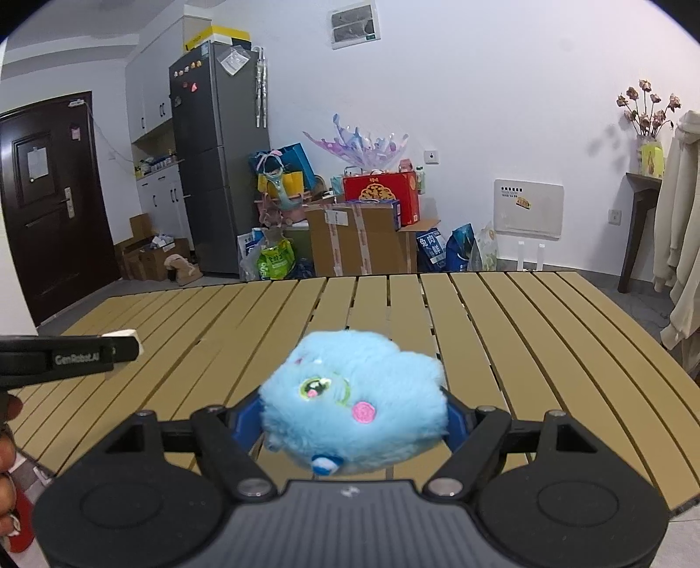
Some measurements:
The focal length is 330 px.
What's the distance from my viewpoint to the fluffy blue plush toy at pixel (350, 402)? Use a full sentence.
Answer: The fluffy blue plush toy at pixel (350, 402) appears at a camera distance of 113mm.
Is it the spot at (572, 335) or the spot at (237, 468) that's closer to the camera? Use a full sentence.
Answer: Weighing the spot at (572, 335) against the spot at (237, 468) for camera distance, the nearer is the spot at (237, 468).
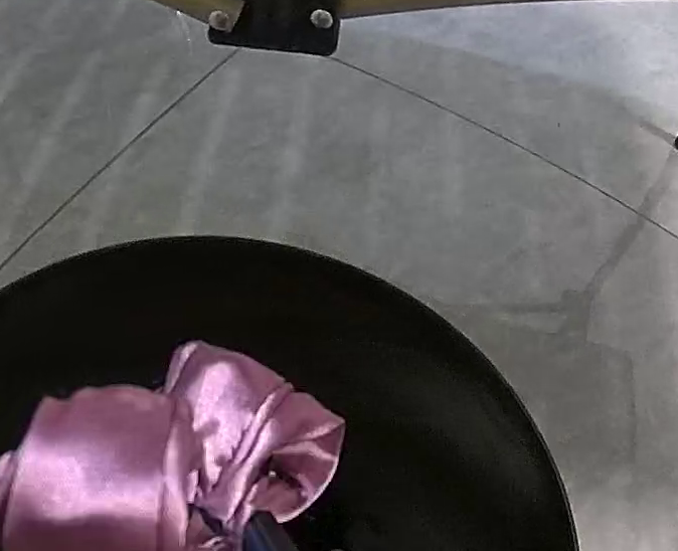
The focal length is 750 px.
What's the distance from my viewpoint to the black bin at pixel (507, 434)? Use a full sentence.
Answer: The black bin at pixel (507, 434) appears at a camera distance of 233mm.
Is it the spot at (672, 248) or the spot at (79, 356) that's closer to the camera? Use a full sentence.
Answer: Weighing the spot at (672, 248) against the spot at (79, 356) for camera distance, the nearer is the spot at (79, 356).
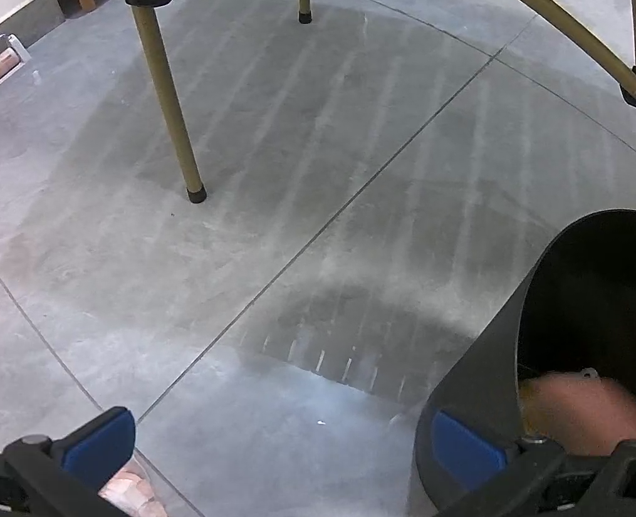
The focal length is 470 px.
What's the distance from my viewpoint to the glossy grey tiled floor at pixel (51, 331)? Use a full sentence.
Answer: The glossy grey tiled floor at pixel (51, 331) appears at a camera distance of 505mm.
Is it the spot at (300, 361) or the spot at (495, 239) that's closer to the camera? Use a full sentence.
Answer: Weighing the spot at (300, 361) against the spot at (495, 239) for camera distance, the nearer is the spot at (300, 361).
